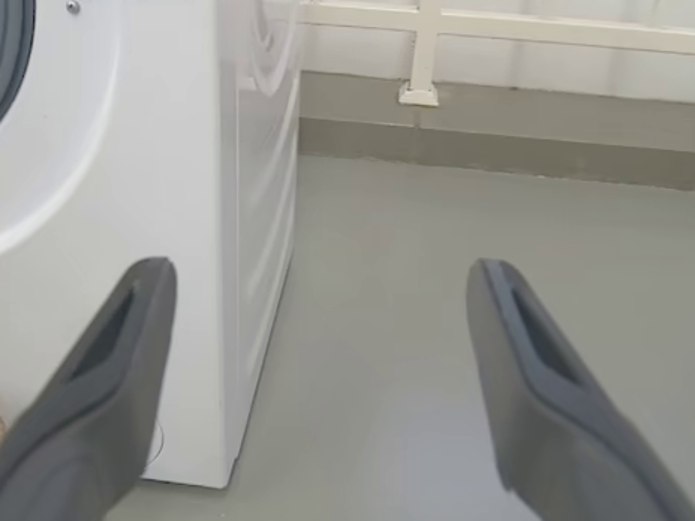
**Question:** Compare the depth of pixel (x=658, y=184) and pixel (x=258, y=65); which is closer to the camera?
**Answer:** pixel (x=258, y=65)

**Question:** If I'm looking through this camera, how far away is the low grey kerb @ (x=688, y=148)?
**Answer:** 1.27 m

**Question:** Estimate the camera's range to pixel (x=589, y=41).
**Answer:** 1.23 m

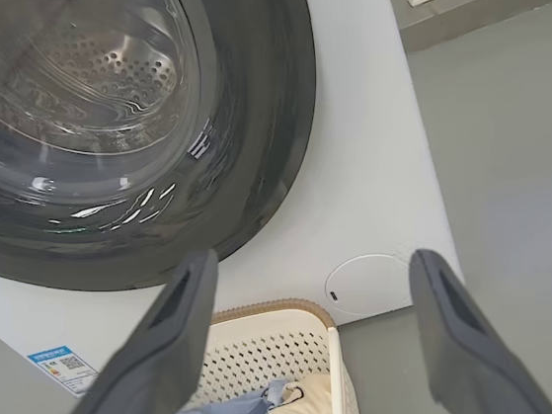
**Question:** Compare the depth of the door @ (x=269, y=78) and pixel (x=380, y=241); which is closer to the camera?
**Answer:** the door @ (x=269, y=78)

**Question:** If I'm looking through this camera, how far away is the basket @ (x=269, y=349)?
**Answer:** 0.57 m

**Question:** Estimate the camera's range to pixel (x=404, y=205).
**Answer:** 0.50 m

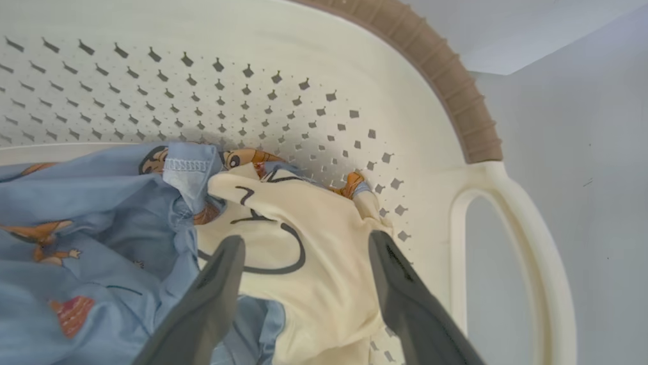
**Question:** Compare the depth of the clothes @ (x=99, y=237) and the basket @ (x=432, y=59); which is closer to the camera?
**Answer:** the basket

**Question:** If I'm looking through this camera, how far away is pixel (x=225, y=315)?
**Answer:** 0.08 m

**Question:** Estimate the camera's range to the smaller cream garment @ (x=322, y=218).
**Answer:** 0.15 m

